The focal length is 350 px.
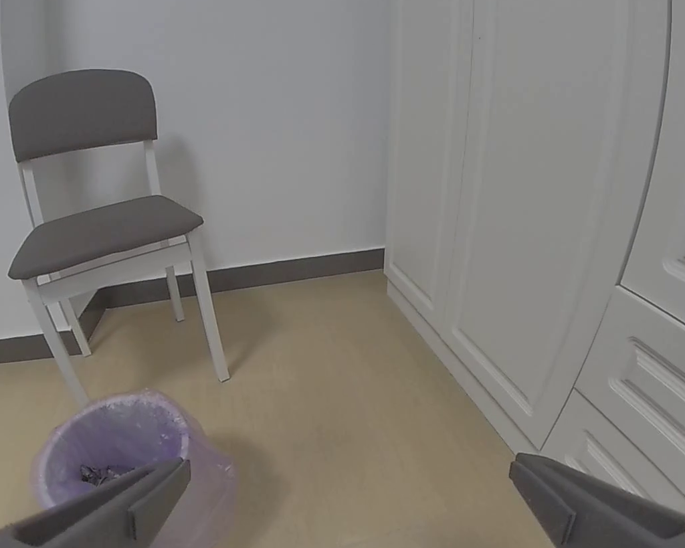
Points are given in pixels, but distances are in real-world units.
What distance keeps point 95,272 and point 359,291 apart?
898 millimetres

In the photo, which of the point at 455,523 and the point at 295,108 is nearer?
the point at 455,523

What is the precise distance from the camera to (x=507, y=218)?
0.60 m

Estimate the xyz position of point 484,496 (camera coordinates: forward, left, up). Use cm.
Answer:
(56.0, -27.3, -42.3)

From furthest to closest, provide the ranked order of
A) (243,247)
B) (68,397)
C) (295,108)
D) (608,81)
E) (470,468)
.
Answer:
(243,247)
(295,108)
(68,397)
(470,468)
(608,81)

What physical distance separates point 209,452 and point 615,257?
62.6 cm

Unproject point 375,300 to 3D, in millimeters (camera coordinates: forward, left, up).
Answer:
(1236, -119, -95)

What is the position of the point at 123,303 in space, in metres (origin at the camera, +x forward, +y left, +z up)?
(1.173, 0.827, -0.104)

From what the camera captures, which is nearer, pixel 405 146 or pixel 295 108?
pixel 405 146

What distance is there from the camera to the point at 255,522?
1.723 ft

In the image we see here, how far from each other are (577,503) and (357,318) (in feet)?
3.54

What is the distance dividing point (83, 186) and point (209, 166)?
44.3 centimetres

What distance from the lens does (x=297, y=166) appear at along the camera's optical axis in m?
1.19

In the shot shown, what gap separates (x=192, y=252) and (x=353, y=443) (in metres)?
0.53

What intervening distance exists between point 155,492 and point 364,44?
131.0 centimetres

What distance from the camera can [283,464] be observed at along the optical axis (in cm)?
64.1

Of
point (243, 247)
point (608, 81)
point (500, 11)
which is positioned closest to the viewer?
point (608, 81)

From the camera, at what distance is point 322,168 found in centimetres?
121.6

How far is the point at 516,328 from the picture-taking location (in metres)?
0.60

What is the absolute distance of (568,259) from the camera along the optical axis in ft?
1.55

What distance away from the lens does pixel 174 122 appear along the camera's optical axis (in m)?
1.01

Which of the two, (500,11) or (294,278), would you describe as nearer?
(500,11)

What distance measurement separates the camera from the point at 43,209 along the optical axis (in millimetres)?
758
